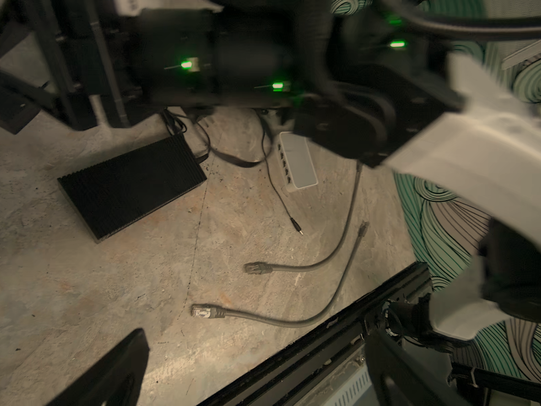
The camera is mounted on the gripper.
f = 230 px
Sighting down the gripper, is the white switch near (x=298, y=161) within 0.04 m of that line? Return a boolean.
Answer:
False
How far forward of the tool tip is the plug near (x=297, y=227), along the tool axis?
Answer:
0.294 m
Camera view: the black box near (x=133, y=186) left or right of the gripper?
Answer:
Left
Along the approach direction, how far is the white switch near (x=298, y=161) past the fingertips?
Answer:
0.354 m
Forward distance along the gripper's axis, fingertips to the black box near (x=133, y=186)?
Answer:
0.178 m
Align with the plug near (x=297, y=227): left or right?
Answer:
Right
